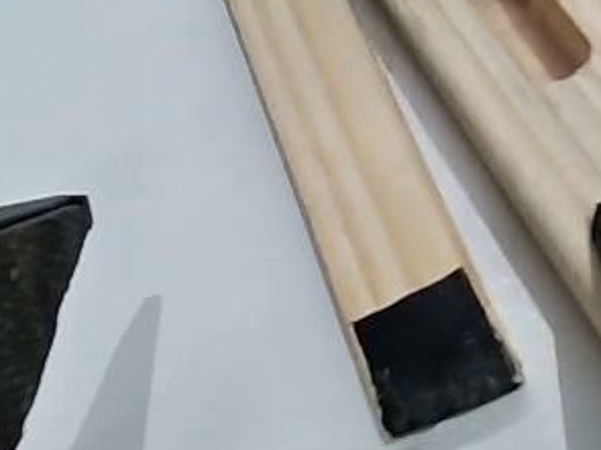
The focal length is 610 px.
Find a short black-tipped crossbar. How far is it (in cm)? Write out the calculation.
Pixel: (343, 165)
Edges: (281, 158), (400, 109)
Span in pixels = sqrt((400 - 281)**2 + (158 - 109)**2) = 129 px
True span ~ 2.6 cm
Depth = focal length * true span / span in pixels = 610 * 2.6 / 129 = 12.3 cm
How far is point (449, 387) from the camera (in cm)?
10.4
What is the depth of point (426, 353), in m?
0.106
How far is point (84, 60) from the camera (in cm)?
16.0
